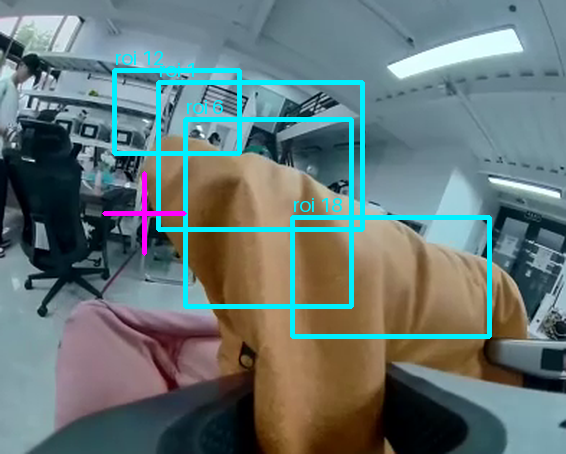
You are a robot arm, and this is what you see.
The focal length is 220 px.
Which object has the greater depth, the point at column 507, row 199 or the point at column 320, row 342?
The point at column 507, row 199.
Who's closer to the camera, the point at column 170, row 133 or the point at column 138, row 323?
The point at column 138, row 323.
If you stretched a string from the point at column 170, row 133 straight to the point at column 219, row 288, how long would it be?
301.8 cm.
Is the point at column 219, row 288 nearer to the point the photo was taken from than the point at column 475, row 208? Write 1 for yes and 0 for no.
1
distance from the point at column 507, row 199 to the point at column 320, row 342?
569.0 cm.
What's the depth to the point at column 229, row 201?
9.7 cm.
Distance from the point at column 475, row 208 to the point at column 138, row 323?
494.2 cm.
